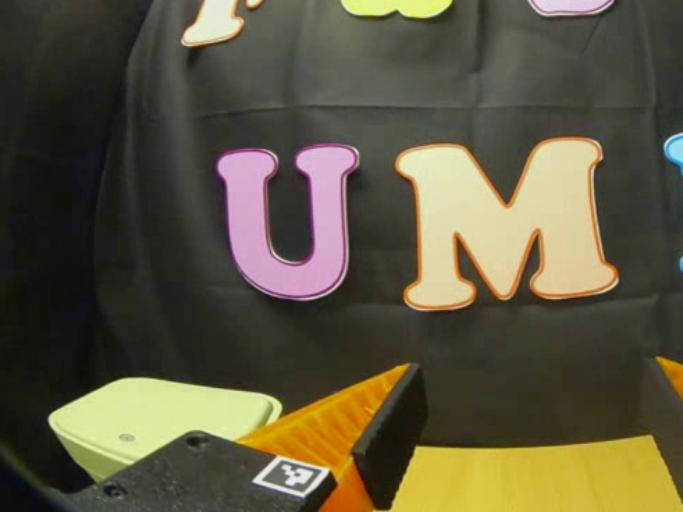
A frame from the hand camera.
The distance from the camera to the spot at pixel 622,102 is 57.1 centimeters.
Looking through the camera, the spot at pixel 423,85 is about 69.2 centimeters away.
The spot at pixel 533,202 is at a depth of 63.4 centimeters.
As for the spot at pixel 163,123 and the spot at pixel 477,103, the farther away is the spot at pixel 163,123.
